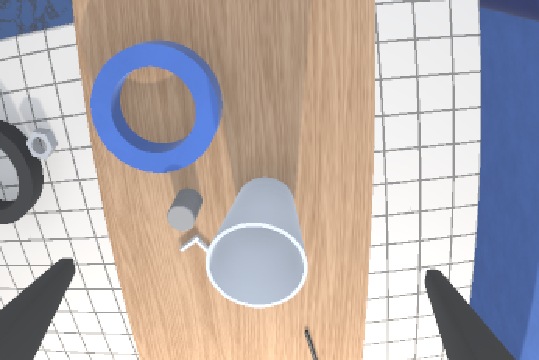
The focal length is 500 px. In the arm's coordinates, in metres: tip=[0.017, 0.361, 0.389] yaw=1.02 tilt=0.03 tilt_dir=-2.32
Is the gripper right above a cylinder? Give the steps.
Cylinder: at (184, 209)
Going straight down, the gripper lands at: (281, 74)
Error right in the picture ≈ -0.080 m
Error up in the picture ≈ -0.112 m
Picture right, in the arm's axes = (cos(yaw), sin(yaw)) = (cos(1.02), sin(1.02)) = (0.523, 0.852)
Picture up, in the arm's axes = (-sin(yaw), cos(yaw)) = (-0.852, 0.523)
Move = error right × picture right + error up × picture up = -0.080 × (0.523, 0.852) + (-0.112) × (-0.852, 0.523) = (0.054, -0.127) m
Goal = tip + move = (0.017, 0.361) + (0.054, -0.127) = (0.071, 0.234) m
Length of the move = √(0.054² + (-0.127)²) = 0.138 m
Lined up (within 0.02 m)? 0.138 ≥ 0.02, so no
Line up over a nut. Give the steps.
Nut: at (38, 148)
Going straight down, the gripper lands at: (281, 74)
Error right in the picture ≈ -0.235 m
Error up in the picture ≈ -0.072 m
Picture right, in the arm's axes = (cos(yaw), sin(yaw)) = (cos(1.02), sin(1.02)) = (0.523, 0.852)
Picture up, in the arm's axes = (-sin(yaw), cos(yaw)) = (-0.852, 0.523)
Move = error right × picture right + error up × picture up = -0.235 × (0.523, 0.852) + (-0.072) × (-0.852, 0.523) = (-0.062, -0.238) m
Goal = tip + move = (0.017, 0.361) + (-0.062, -0.238) = (-0.045, 0.123) m
Length of the move = √((-0.062)² + (-0.238)²) = 0.246 m
Lined up to begin with (within 0.02 m)? 0.246 ≥ 0.02, so no
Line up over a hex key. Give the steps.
Hex key: at (192, 242)
Going straight down, the gripper lands at: (281, 74)
Error right in the picture ≈ -0.083 m
Error up in the picture ≈ -0.165 m
Picture right, in the arm's axes = (cos(yaw), sin(yaw)) = (cos(1.02), sin(1.02)) = (0.523, 0.852)
Picture up, in the arm's axes = (-sin(yaw), cos(yaw)) = (-0.852, 0.523)
Move = error right × picture right + error up × picture up = -0.083 × (0.523, 0.852) + (-0.165) × (-0.852, 0.523) = (0.097, -0.157) m
Goal = tip + move = (0.017, 0.361) + (0.097, -0.157) = (0.114, 0.204) m
Length of the move = √(0.097² + (-0.157)²) = 0.185 m
Lined up to begin with (within 0.02 m)? 0.185 ≥ 0.02, so no
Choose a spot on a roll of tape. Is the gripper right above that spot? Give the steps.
Roll of tape: at (119, 127)
Going straight down, the gripper lands at: (281, 74)
Error right in the picture ≈ -0.142 m
Error up in the picture ≈ -0.045 m
Picture right, in the arm's axes = (cos(yaw), sin(yaw)) = (cos(1.02), sin(1.02)) = (0.523, 0.852)
Picture up, in the arm's axes = (-sin(yaw), cos(yaw)) = (-0.852, 0.523)
Move = error right × picture right + error up × picture up = -0.142 × (0.523, 0.852) + (-0.045) × (-0.852, 0.523) = (-0.036, -0.145) m
Goal = tip + move = (0.017, 0.361) + (-0.036, -0.145) = (-0.019, 0.216) m
Length of the move = √((-0.036)² + (-0.145)²) = 0.149 m
Lined up (within 0.02 m)? 0.149 ≥ 0.02, so no
